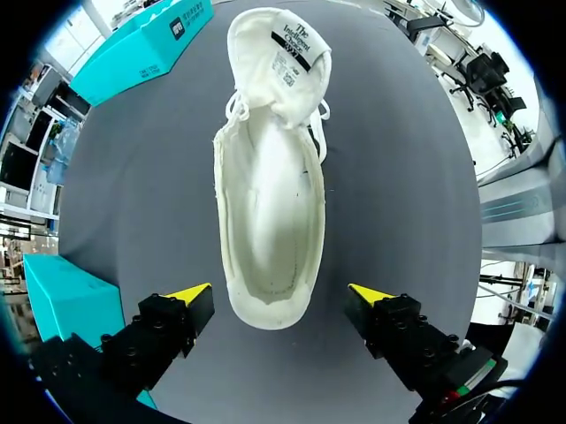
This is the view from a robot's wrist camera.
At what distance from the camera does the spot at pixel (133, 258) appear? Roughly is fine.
approx. 20 cm

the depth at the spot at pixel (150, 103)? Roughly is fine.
approx. 24 cm

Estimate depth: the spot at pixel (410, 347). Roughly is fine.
approx. 4 cm

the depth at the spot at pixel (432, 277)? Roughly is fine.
approx. 20 cm

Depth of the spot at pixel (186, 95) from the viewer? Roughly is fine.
approx. 23 cm

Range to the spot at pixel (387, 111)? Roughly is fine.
approx. 23 cm

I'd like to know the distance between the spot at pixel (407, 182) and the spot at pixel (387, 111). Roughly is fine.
approx. 12 cm

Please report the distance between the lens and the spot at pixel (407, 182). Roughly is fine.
approx. 22 cm

